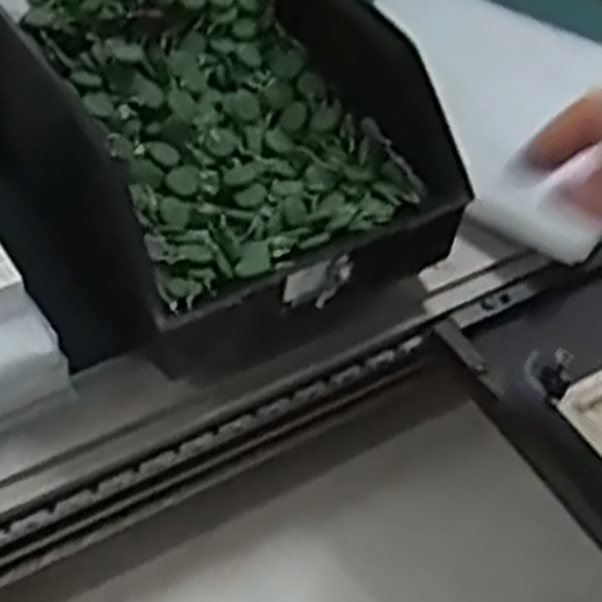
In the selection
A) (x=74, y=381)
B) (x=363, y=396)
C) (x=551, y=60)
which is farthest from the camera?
(x=551, y=60)

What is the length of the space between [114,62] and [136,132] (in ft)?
0.10

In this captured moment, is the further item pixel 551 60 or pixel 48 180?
pixel 551 60

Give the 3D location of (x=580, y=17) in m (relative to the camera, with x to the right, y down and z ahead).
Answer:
(0.189, -0.193, 0.726)

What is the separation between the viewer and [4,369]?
1.298 ft

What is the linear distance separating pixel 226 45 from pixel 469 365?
0.605 ft

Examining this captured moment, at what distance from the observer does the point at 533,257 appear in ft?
1.69

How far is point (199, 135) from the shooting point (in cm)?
47.0

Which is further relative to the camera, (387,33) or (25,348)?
(387,33)

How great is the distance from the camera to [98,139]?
384mm

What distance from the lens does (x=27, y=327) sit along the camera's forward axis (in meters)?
0.40

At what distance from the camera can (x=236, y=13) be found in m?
0.49

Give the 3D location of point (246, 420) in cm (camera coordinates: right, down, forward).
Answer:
(-2.4, 5.1, 45.6)

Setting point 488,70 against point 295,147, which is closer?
point 295,147

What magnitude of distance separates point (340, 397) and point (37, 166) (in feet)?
0.56

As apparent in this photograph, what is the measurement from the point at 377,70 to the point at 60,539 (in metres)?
0.24

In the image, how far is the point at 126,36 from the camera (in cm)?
47.5

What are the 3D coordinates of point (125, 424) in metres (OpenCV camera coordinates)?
(-0.075, 0.052, 0.444)

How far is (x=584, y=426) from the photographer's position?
471 millimetres

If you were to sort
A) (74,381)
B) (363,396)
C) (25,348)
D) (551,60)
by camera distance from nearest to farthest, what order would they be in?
1. (25,348)
2. (74,381)
3. (363,396)
4. (551,60)

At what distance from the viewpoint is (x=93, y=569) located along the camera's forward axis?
1.639 ft

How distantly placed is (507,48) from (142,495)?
1.138 ft

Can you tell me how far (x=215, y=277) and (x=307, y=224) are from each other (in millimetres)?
53
